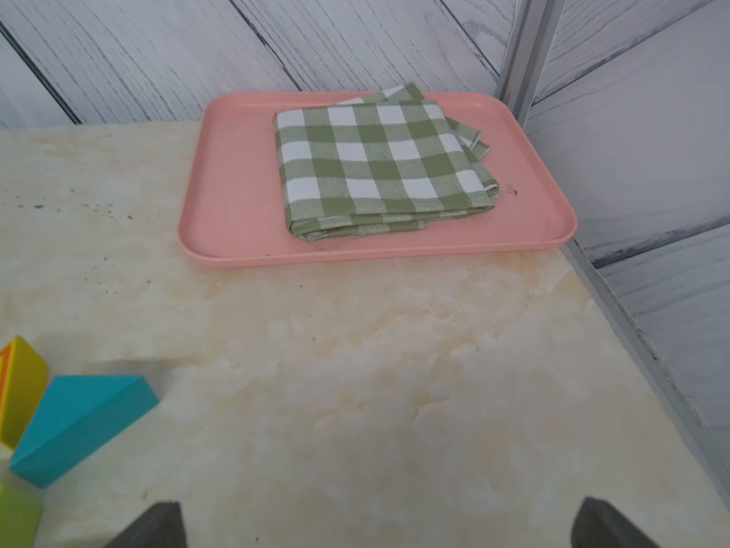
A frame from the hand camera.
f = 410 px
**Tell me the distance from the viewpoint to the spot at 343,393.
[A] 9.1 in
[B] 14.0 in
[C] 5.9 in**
A

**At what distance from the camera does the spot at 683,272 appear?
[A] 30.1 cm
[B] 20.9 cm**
A

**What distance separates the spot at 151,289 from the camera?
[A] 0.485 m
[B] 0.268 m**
B

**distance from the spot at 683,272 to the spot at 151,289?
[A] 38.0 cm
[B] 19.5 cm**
A

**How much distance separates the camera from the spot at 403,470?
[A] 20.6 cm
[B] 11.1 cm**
A

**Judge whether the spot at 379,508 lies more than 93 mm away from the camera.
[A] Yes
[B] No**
A

